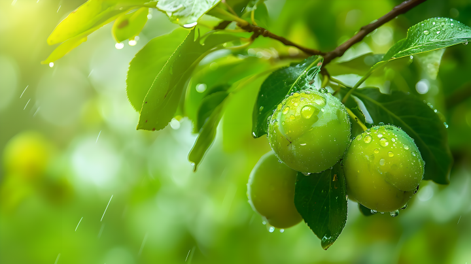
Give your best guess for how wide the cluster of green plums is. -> My estimate is 0.074m.
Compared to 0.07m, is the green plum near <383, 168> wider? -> No
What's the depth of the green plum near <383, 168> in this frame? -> That's 0.210m.
